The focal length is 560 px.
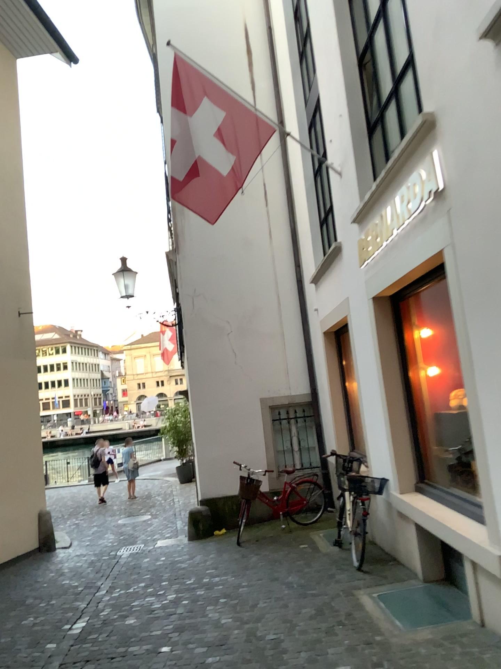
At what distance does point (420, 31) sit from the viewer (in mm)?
3725

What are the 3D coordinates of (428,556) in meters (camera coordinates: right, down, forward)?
(1.47, 1.89, 4.59)

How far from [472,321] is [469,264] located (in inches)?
13.8

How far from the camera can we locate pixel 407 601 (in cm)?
432

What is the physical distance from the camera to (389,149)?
493cm

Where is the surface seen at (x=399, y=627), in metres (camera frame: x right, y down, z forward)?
(1.06, 2.12, 3.93)

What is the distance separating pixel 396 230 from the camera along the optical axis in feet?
14.4

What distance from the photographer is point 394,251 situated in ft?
14.7

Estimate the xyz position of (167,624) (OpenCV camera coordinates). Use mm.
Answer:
(-694, 2503, 4688)

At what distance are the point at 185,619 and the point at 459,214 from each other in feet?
12.8

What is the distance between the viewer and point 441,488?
4.49 meters

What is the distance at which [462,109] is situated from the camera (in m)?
3.16

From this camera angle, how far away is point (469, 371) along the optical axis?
345 cm

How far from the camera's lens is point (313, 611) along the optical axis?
447 centimetres
